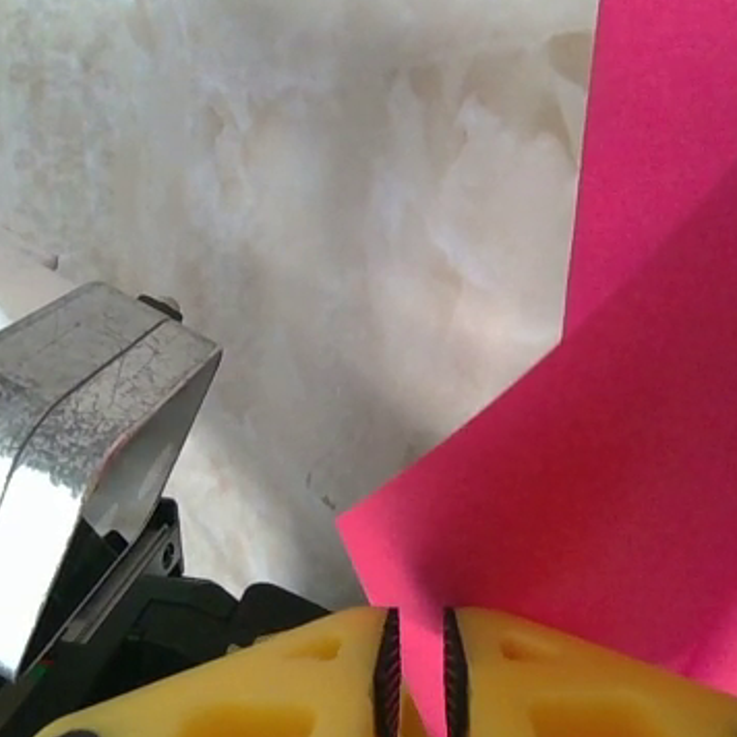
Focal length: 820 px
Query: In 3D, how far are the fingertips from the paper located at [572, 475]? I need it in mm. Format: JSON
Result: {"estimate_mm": 28}
